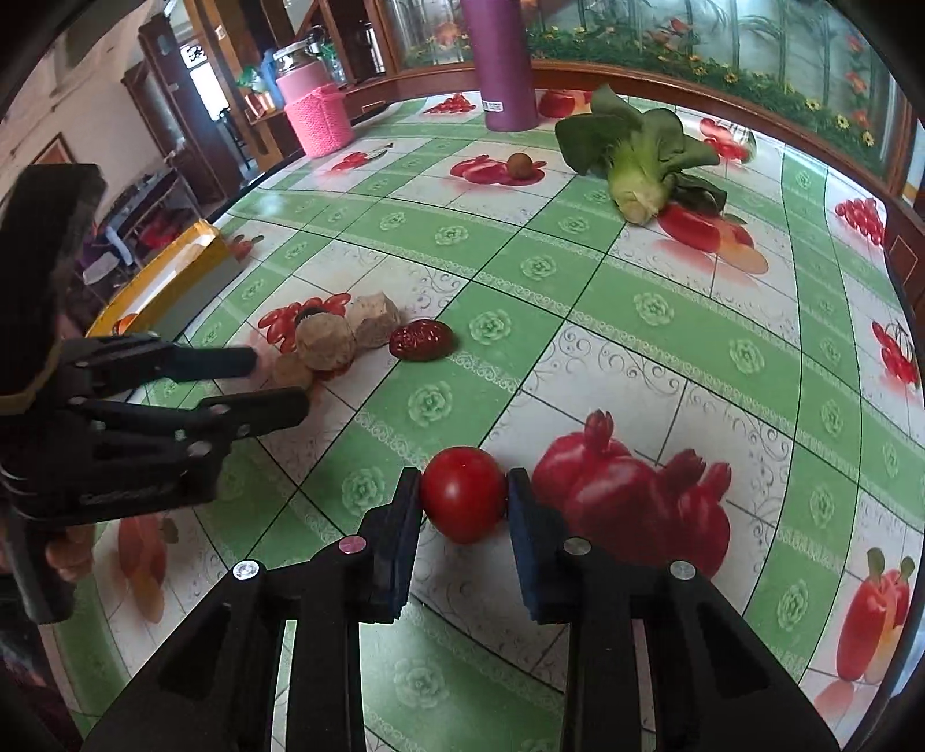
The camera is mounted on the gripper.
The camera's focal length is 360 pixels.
Pulled directly away from the camera, would the red tomato at (x=462, y=494) lead the way ahead of the date?
=> no
After exchanging the positions of the red tomato at (x=462, y=494) and the date, would the camera see the date as the more distant of the two?
=> no
Sweeping upward from the bottom border of the picture, would the red tomato at (x=462, y=494) be reached before the date?
=> yes
